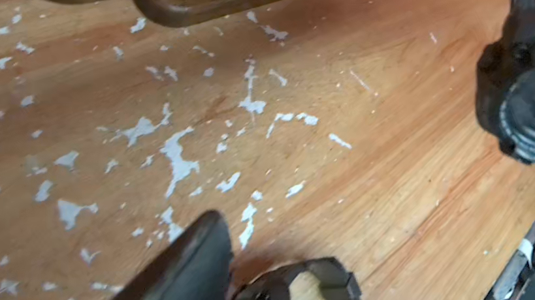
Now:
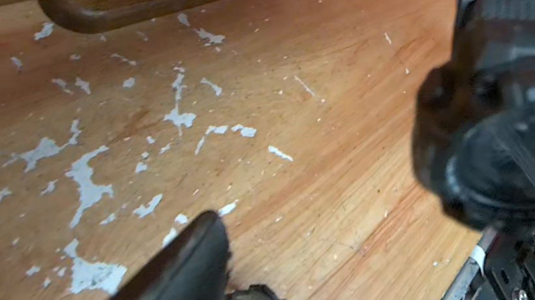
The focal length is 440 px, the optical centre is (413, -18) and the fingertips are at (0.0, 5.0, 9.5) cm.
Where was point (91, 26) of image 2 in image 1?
[177, 20]
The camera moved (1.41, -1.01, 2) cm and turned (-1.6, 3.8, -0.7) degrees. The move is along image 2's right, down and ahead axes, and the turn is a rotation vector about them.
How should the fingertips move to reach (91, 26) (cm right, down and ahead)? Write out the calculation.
Same point in image 1: (177, 20)
Lens distortion: small
Corrected for the turn = (177, 20) rotated by (1.6, -3.8, 0.7) degrees = (138, 6)
Parallax in x = 138 - 91 = 47 px
Pixels from centre = 138 - 413 = -275 px
Depth = (focal length · move right - pixels from centre · move ahead) / parallax = (440 · 1.41 - (-275) · 2) / 47 = (620.4 - (-550)) / 47 = 1170.4 / 47 = 24.9 cm
Right of the camera = (x - centre x) · depth / focal length = (91 - 413) · 24.9 / 440 = -18.2 cm
Down from the camera = (y - centre y) · depth / focal length = (26 - (-18)) · 24.9 / 440 = 2.5 cm
From the fingertips = (right, down, depth) - fingertips = (-18.2, 2.5, 24.9) - (0.0, 5.0, 9.5) = (-18.2, -2.5, 15.4) cm
Would closing now pinch that exact spot? no
